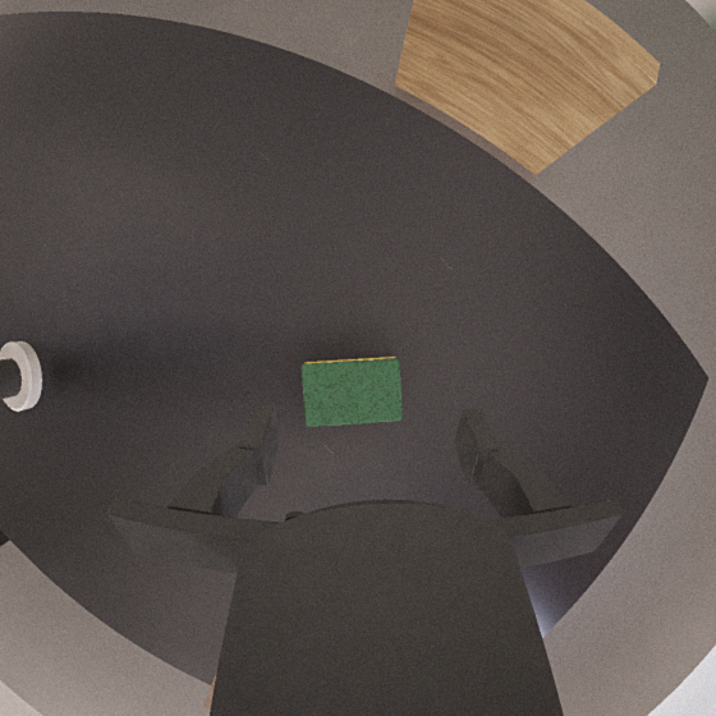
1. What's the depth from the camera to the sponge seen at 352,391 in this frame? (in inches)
12.4 in
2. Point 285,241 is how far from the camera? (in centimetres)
32.7 cm
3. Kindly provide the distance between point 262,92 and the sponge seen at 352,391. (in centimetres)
34.4 cm
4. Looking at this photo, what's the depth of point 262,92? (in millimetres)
311 mm
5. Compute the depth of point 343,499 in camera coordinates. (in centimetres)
34.9 cm
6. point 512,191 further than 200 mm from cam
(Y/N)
Y
